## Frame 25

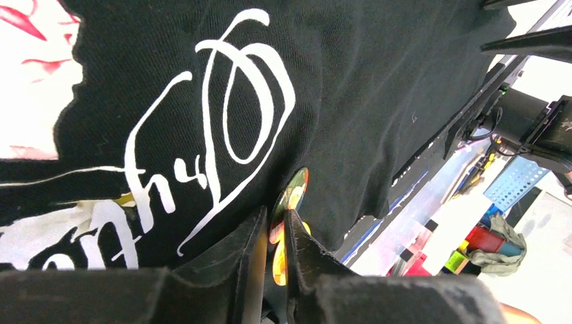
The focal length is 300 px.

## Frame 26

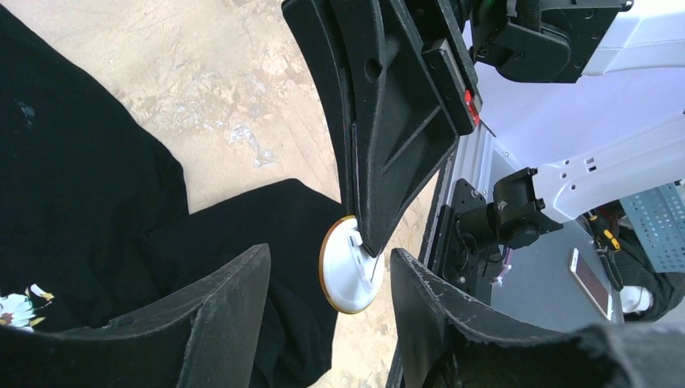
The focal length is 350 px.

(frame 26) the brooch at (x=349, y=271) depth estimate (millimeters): 151
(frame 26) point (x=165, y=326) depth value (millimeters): 65
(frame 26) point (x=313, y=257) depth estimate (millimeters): 381
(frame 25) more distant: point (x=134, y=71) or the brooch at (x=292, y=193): brooch at (x=292, y=193)
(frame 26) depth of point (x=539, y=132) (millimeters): 704
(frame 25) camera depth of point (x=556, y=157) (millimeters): 345
